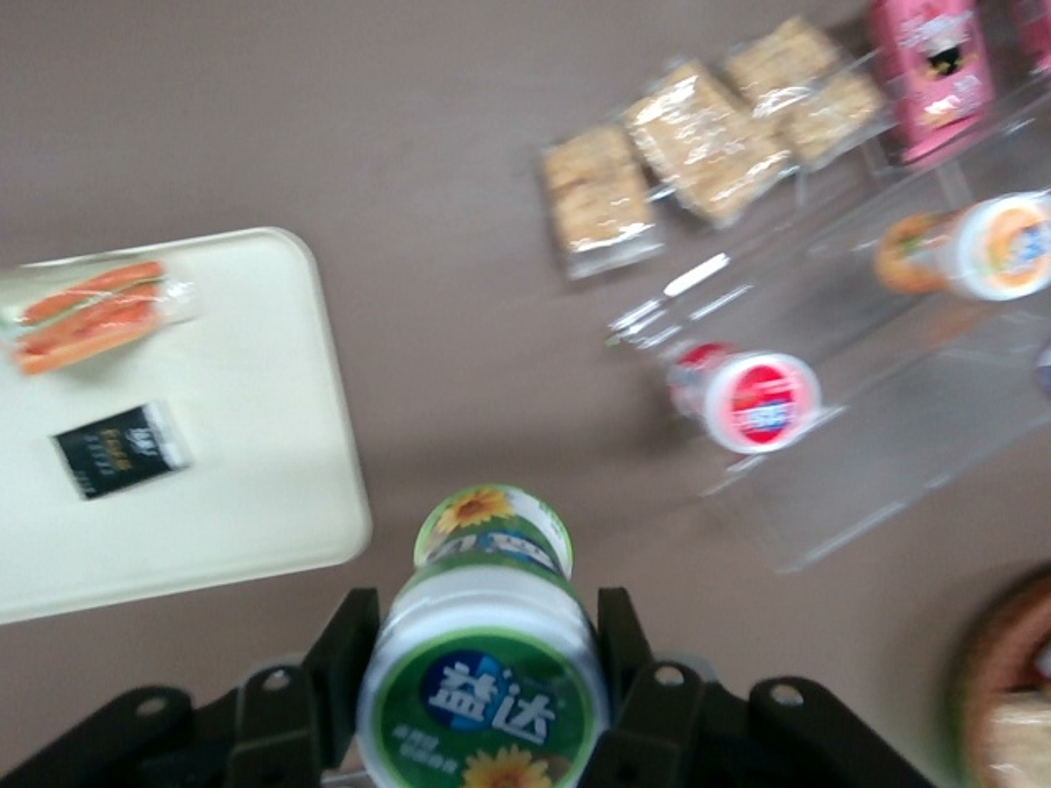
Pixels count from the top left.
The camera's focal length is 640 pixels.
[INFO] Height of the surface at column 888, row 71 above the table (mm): 39
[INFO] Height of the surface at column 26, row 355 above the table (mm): 98
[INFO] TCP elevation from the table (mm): 350
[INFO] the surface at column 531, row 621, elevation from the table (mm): 374
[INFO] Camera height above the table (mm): 495
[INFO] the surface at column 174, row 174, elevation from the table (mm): 0
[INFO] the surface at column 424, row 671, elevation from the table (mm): 375
